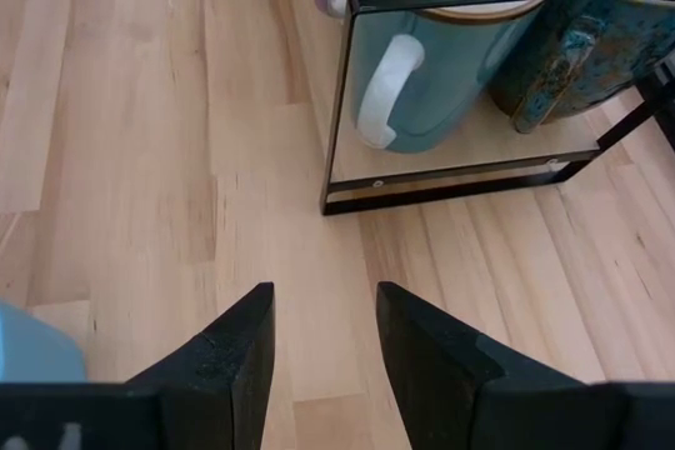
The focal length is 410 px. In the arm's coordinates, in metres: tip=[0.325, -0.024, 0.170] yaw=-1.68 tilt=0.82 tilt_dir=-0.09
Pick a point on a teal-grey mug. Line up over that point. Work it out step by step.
Teal-grey mug: at (429, 54)
Spot straight below the gripper: (314, 375)
Offset right in the image ≈ 0.056 m
Offset up in the image ≈ 0.135 m
Image right, in the arm's axes = (cos(yaw), sin(yaw)) = (cos(-1.68), sin(-1.68)) = (-0.109, -0.994)
Image up, in the arm's axes = (-sin(yaw), cos(yaw)) = (0.994, -0.109)
Move = offset right * image right + offset up * image up = 0.056 * (-0.109, -0.994) + 0.135 * (0.994, -0.109) = (0.128, -0.070) m
New position = tip + move = (0.325, -0.024) + (0.128, -0.070) = (0.453, -0.094) m
Length of the move = sqrt(0.128^2 + (-0.070)^2) = 0.146 m
Lined up already (within 0.02 m)? 0.146 >= 0.02, so no
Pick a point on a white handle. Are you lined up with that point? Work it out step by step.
White handle: at (404, 54)
Spot straight below the gripper: (314, 375)
Offset right in the image ≈ 0.041 m
Offset up in the image ≈ 0.129 m
Image right, in the arm's axes = (cos(yaw), sin(yaw)) = (cos(-1.68), sin(-1.68)) = (-0.109, -0.994)
Image up, in the arm's axes = (-sin(yaw), cos(yaw)) = (0.994, -0.109)
Move = offset right * image right + offset up * image up = 0.041 * (-0.109, -0.994) + 0.129 * (0.994, -0.109) = (0.124, -0.055) m
New position = tip + move = (0.325, -0.024) + (0.124, -0.055) = (0.449, -0.079) m
Length of the move = sqrt(0.124^2 + (-0.055)^2) = 0.136 m
Lined up (within 0.02 m)? 0.136 >= 0.02, so no
